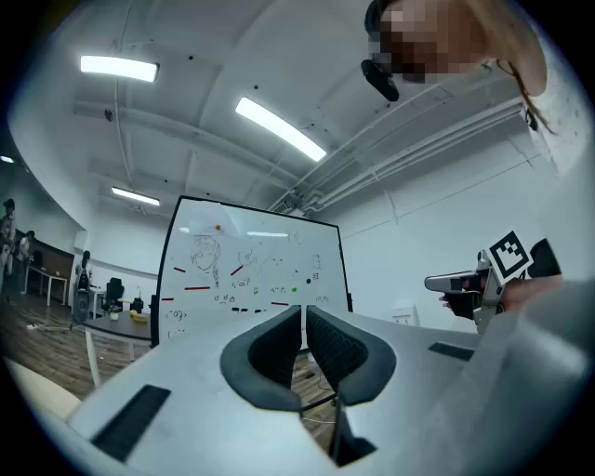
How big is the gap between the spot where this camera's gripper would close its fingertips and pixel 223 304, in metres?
0.703

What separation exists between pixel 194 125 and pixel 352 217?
3.297 meters

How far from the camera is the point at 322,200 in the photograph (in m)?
2.688

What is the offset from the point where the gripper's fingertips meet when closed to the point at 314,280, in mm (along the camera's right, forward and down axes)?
(93, 807, 234)

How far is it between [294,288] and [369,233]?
2.104 m

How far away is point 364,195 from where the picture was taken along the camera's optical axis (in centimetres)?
262.3

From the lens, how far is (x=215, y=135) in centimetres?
172.0

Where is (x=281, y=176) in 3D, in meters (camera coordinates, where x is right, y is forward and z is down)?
(-0.367, 2.656, -1.230)

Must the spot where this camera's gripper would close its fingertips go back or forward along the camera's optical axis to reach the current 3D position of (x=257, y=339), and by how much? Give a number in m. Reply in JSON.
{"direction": "back", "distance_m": 0.048}

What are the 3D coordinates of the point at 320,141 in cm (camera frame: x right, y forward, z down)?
(34.6, 207.5, -161.1)

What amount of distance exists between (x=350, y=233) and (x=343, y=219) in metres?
0.375

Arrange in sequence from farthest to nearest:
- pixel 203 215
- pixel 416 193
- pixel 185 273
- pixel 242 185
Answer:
pixel 242 185, pixel 416 193, pixel 203 215, pixel 185 273

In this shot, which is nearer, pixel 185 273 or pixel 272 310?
pixel 185 273

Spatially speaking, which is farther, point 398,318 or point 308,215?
point 308,215

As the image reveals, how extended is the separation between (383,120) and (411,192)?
1244 mm

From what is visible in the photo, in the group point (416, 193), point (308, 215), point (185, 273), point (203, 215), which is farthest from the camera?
point (308, 215)

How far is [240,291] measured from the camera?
0.683m

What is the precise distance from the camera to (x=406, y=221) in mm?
1926

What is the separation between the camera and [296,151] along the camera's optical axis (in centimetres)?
219.9

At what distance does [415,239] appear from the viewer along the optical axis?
1.788 meters

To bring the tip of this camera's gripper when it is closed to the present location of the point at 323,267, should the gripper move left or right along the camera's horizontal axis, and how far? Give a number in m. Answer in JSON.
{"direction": "right", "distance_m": 0.168}

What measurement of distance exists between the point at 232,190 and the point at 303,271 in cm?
290.9

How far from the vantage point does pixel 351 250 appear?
104.45 inches

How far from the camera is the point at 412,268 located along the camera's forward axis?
1739mm

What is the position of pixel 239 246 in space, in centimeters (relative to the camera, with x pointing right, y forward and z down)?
(-34.4, 76.4, 5.2)

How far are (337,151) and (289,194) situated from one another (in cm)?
145.6

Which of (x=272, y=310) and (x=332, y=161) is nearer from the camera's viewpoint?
(x=272, y=310)
